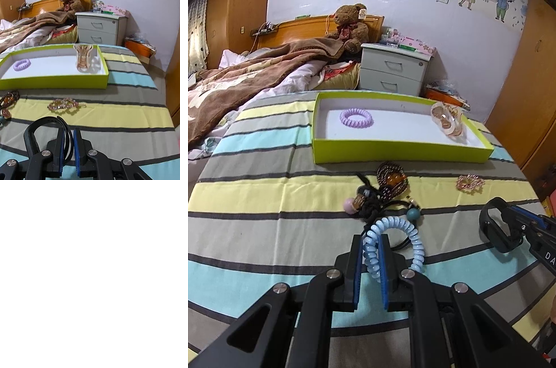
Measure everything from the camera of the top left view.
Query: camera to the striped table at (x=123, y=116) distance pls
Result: 17.4 centimeters
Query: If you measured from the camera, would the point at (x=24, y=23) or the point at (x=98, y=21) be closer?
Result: the point at (x=98, y=21)
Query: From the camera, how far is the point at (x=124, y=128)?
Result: 15.7 centimeters
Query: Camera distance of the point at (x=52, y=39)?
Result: 82.3 centimeters
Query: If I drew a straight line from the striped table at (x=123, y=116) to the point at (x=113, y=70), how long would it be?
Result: 13.2 centimeters
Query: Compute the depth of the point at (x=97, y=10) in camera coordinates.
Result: 94.1 centimeters
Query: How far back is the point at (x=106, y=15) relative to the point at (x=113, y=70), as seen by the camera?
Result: 52.1 centimeters
